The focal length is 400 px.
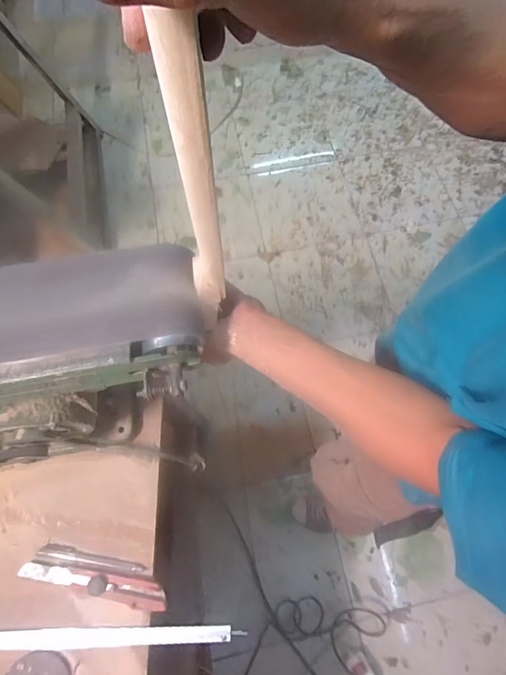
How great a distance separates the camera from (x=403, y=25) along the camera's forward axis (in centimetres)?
17.7

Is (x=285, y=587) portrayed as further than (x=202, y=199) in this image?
Yes

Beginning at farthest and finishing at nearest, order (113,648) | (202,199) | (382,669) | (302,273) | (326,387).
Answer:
(302,273) > (382,669) > (113,648) > (326,387) > (202,199)

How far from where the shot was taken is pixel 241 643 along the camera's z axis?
111.1cm

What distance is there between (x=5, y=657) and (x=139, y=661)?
0.162 metres

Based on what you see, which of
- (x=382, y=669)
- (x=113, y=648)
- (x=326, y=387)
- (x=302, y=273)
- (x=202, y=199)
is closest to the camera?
(x=202, y=199)

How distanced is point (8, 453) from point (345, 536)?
0.961 m

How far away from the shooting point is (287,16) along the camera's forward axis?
0.149 meters

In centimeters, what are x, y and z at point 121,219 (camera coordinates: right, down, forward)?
(-48.4, -44.4, 149.9)

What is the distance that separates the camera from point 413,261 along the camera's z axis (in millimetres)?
1457

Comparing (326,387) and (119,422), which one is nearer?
(326,387)

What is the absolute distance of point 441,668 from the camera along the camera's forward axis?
3.456 ft

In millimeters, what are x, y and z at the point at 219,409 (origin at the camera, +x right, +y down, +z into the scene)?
(-106, 231, 1326)

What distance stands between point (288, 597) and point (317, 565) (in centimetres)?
11.5

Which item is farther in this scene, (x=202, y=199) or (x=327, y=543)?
(x=327, y=543)

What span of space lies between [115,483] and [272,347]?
13.58 inches

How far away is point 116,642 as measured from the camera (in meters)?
0.520

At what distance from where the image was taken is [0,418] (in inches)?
17.35

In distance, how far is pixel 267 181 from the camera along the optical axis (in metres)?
1.613

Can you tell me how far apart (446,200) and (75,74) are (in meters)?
1.901

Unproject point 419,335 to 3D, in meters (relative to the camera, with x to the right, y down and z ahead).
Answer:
(0.169, -0.002, 0.393)

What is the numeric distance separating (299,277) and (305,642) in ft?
3.563

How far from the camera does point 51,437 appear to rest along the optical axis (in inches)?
19.61
